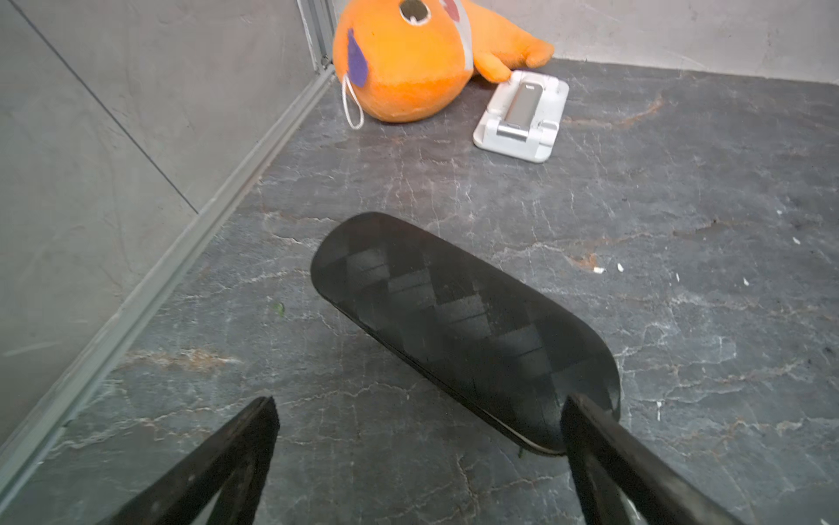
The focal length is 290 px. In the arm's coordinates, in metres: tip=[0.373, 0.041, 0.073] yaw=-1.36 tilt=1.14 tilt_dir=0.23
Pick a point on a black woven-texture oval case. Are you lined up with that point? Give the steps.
Black woven-texture oval case: pixel (463, 328)
Spot straight below the gripper: (423, 443)
Offset right in the picture ≈ 0.020 m
Offset up in the picture ≈ 0.041 m
Picture right, in the arm's axes = (cos(yaw), sin(yaw)) = (cos(-1.36), sin(-1.36)) = (0.209, -0.978)
Picture up, in the arm's axes = (-sin(yaw), cos(yaw)) = (0.978, 0.209)
Move = offset right * picture right + offset up * picture up = 0.020 * (0.209, -0.978) + 0.041 * (0.978, 0.209) = (0.044, -0.011) m
New position = tip + move = (0.373, 0.041) + (0.044, -0.011) = (0.417, 0.030) m
Length of the move = sqrt(0.044^2 + (-0.011)^2) = 0.045 m
Lined up (within 0.02 m)? 0.045 >= 0.02, so no
